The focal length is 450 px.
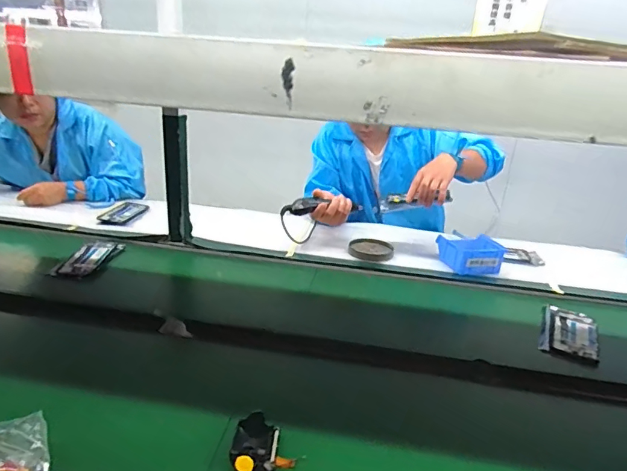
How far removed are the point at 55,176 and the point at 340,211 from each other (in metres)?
0.888

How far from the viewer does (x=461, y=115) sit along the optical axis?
31.0 centimetres

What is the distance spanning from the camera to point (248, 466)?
20.17 inches

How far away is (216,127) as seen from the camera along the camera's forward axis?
6.808 ft

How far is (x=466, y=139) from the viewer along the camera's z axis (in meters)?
1.252

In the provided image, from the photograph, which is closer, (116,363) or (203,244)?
(116,363)

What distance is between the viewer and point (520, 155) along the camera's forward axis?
246.9 cm

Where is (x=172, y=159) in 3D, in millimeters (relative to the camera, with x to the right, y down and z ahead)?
(-319, -172, 1020)

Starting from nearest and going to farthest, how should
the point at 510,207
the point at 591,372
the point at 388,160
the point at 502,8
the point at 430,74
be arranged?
the point at 430,74 → the point at 591,372 → the point at 388,160 → the point at 502,8 → the point at 510,207

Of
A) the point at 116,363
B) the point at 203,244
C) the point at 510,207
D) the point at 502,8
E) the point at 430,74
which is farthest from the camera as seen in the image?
the point at 510,207

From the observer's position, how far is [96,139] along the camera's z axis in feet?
4.380

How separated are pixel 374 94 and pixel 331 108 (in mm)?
31

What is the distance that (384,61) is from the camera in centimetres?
30.0

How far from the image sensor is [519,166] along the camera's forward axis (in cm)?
247.7

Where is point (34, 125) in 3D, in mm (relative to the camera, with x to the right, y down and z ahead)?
(-794, -313, 1285)

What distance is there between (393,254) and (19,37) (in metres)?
0.929

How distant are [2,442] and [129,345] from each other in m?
0.546

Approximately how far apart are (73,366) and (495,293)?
3.112 ft

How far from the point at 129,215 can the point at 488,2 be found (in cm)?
182.1

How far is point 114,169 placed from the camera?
139.2 cm

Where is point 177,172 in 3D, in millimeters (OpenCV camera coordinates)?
(-312, -145, 1036)

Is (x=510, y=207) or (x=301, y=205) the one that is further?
(x=510, y=207)

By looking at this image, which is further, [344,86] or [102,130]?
[102,130]
